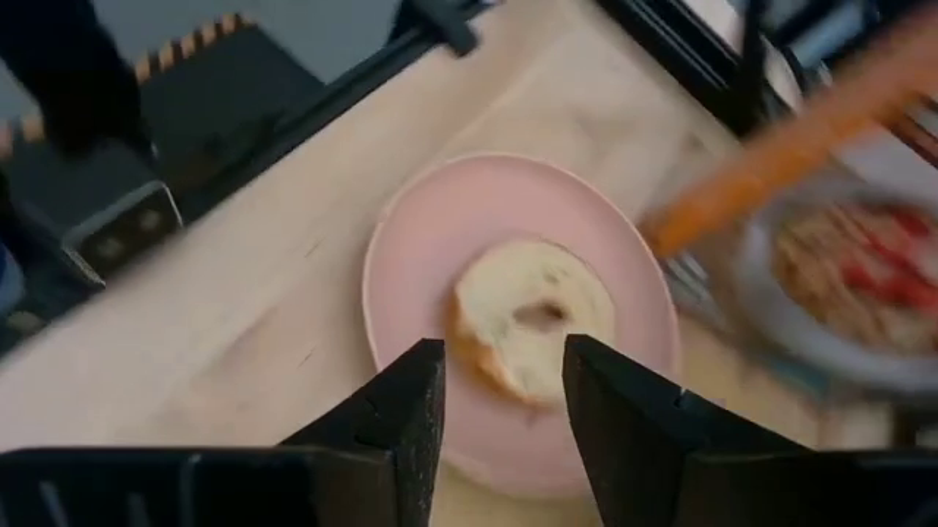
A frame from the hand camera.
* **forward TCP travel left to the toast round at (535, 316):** 133 millimeters
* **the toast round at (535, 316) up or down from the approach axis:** Down
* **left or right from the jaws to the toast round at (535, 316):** Right
